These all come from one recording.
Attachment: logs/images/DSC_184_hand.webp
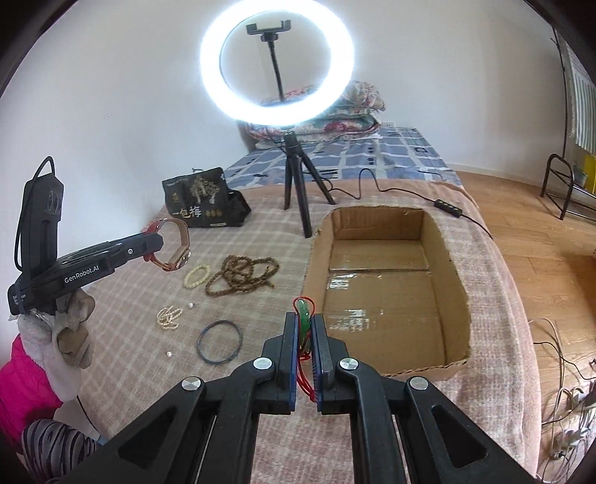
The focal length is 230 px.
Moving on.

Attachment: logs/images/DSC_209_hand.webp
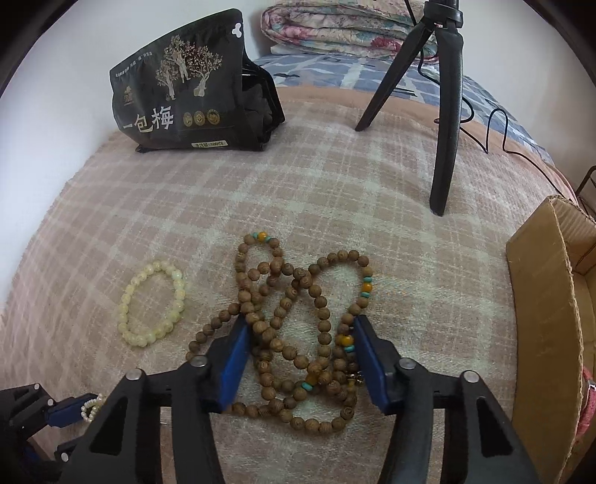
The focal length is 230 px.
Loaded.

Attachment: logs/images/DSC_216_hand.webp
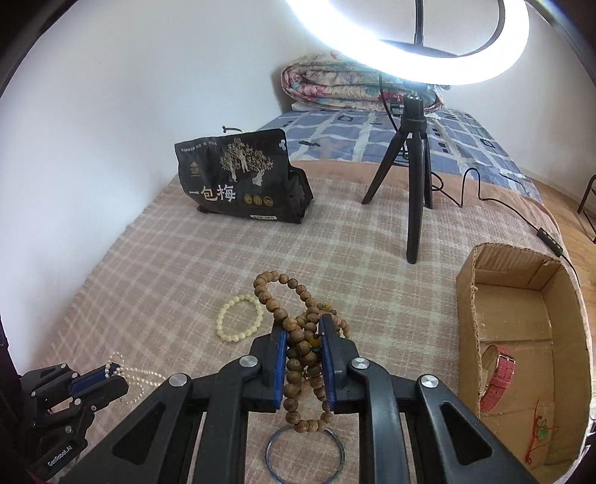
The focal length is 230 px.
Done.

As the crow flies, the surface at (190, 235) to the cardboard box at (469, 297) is 41.5 centimeters.
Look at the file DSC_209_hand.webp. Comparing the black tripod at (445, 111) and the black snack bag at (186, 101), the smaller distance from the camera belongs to the black tripod.
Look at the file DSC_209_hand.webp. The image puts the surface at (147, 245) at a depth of 15.4 centimeters.
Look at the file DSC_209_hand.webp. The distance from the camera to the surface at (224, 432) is 8.7 centimeters.
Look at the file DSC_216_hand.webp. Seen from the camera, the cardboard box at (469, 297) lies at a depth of 16.4 centimeters.
